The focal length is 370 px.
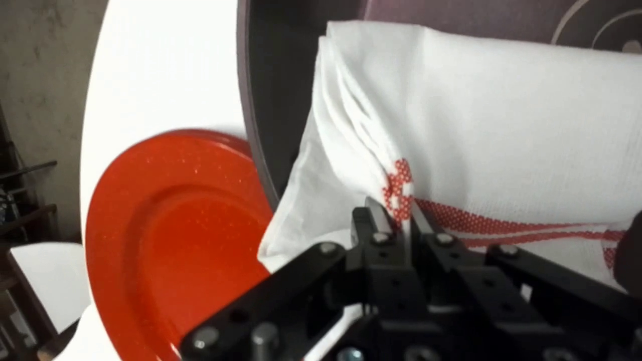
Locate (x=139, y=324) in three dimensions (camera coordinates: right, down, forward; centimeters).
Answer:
(-16.1, 12.6, 32.7)

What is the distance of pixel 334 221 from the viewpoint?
0.172 meters

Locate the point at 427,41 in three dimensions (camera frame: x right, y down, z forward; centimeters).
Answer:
(4.5, -6.1, 15.8)

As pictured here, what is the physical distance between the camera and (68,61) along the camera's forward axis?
4.913 ft

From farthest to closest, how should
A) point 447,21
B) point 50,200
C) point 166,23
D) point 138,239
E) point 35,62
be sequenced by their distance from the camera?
point 50,200, point 35,62, point 138,239, point 166,23, point 447,21

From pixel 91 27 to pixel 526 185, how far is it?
1.662 metres

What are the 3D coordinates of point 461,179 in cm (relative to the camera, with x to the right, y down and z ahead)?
(5.9, -0.1, 15.7)

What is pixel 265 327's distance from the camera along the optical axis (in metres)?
0.087

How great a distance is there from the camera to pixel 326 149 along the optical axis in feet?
0.545

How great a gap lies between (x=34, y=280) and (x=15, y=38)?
3.894 feet

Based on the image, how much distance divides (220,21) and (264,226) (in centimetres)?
13.5

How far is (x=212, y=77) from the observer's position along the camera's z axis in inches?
9.89

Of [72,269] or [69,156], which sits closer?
[72,269]

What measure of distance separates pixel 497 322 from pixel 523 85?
0.108 metres

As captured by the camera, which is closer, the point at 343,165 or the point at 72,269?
the point at 343,165

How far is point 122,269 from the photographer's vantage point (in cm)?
31.8

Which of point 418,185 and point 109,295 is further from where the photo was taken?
point 109,295

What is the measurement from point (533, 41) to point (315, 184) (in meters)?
0.118

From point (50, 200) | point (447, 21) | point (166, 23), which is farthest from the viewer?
point (50, 200)

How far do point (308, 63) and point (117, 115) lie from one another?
0.198 meters

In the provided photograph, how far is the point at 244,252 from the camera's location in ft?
0.863

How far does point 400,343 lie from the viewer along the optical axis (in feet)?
0.246

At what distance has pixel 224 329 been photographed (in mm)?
86
